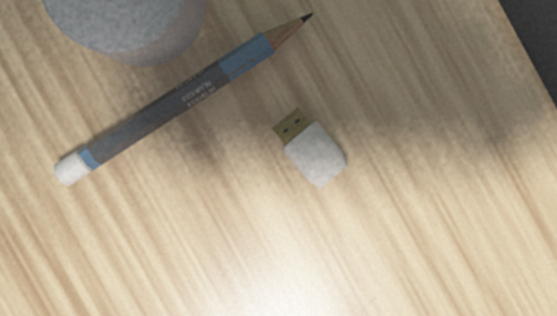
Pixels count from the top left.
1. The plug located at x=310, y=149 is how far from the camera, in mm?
The plug located at x=310, y=149 sits about 260 millimeters away.
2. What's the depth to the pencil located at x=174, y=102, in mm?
I'd say 260 millimeters.
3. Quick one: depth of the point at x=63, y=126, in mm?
The depth is 272 millimeters.
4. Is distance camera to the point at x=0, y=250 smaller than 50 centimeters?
yes
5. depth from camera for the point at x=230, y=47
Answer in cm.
I'd estimate 26.9 centimeters.
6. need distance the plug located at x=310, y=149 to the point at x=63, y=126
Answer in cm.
About 10.2 centimeters, straight-line.
